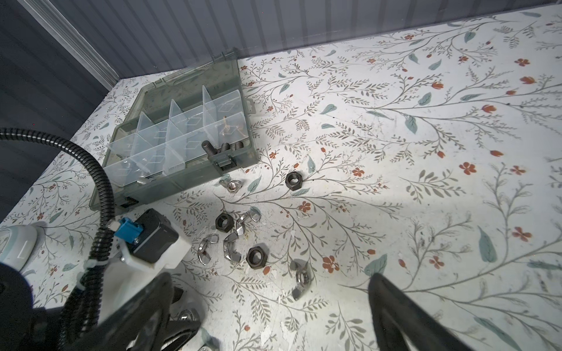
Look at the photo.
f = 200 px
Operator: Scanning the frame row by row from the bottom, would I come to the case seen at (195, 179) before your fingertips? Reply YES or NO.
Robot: NO.
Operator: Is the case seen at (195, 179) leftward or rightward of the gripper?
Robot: Left, I think.
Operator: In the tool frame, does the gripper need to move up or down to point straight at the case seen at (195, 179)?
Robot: Go down.
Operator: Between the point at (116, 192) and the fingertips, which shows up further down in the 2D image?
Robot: In the 2D image, the fingertips appear further down.
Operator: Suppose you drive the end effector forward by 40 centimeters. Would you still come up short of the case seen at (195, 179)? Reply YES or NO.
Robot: NO
